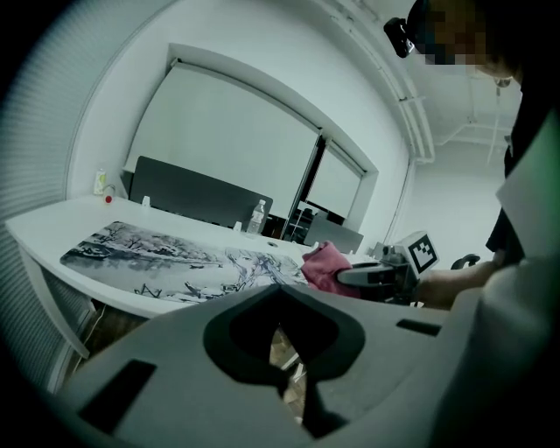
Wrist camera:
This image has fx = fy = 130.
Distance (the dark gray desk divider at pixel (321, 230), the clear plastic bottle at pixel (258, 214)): 57.0 centimetres.
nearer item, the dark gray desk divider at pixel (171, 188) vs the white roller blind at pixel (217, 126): The dark gray desk divider.
